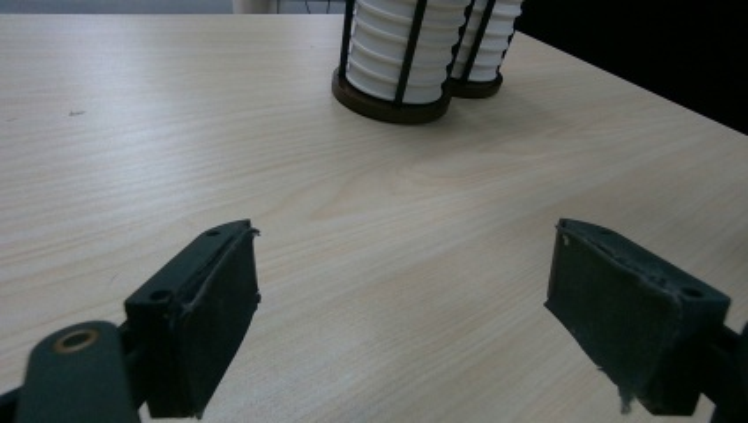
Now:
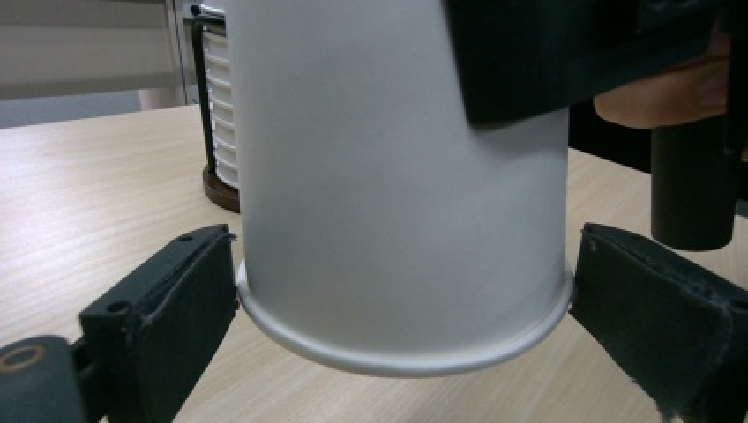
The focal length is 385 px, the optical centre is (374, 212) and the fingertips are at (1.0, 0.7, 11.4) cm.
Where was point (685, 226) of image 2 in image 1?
out of view
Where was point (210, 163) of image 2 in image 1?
[342, 66]
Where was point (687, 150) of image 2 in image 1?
out of view
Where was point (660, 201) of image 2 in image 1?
out of view
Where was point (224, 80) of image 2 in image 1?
out of view
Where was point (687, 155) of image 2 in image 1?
out of view
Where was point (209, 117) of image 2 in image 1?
[350, 20]
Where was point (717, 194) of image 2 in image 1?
out of view
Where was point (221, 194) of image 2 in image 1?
[351, 96]
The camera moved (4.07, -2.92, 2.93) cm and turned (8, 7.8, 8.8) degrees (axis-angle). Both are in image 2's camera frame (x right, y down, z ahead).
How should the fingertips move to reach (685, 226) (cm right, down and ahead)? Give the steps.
Same point in image 1: out of view, so can't triangulate
Depth ~ 13.5 cm
Right of the camera ~ 11.1 cm
Down from the camera ~ 0.5 cm
From the fingertips = (right, down, depth) - fingertips = (11.1, 0.5, 13.5) - (1.0, 0.7, 11.4) = (10.1, -0.2, 2.1) cm
Between the fingers? no
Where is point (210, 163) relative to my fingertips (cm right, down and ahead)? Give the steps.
Same point in image 1: (342, 66)
Lens distortion: small
Corrected for the turn = (342, 66) rotated by (-8, -7.8, -8.8) degrees = (273, 132)
Disparity in x = 273 - 210 = 63 px
Pixels from centre = 273 - 374 = -101 px
Depth = (focal length * move right - pixels from centre * move ahead) / disparity = (385 * 4.07 - (-101) * 2.93) / 63 = (1566.95 - (-295.93)) / 63 = 1862.88 / 63 = 29.6 cm
Right of the camera = (x - centre x) * depth / focal length = (210 - 374) * 29.6 / 385 = -12.6 cm
Down from the camera = (y - centre y) * depth / focal length = (163 - 212) * 29.6 / 385 = -3.8 cm
From the fingertips = (right, down, depth) - fingertips = (-12.6, -3.8, 29.6) - (1.0, 0.7, 11.4) = (-13.6, -4.5, 18.2) cm
Between the fingers? no
